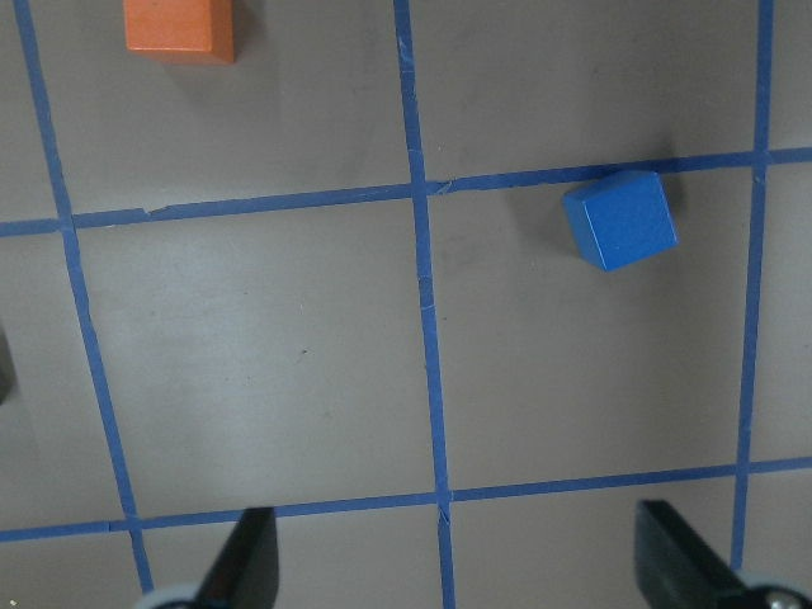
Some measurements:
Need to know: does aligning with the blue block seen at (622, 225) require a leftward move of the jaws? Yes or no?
No.
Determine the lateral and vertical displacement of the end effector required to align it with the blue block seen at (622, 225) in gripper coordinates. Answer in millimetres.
120 right, then 84 up
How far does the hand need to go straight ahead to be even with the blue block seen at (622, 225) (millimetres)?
217
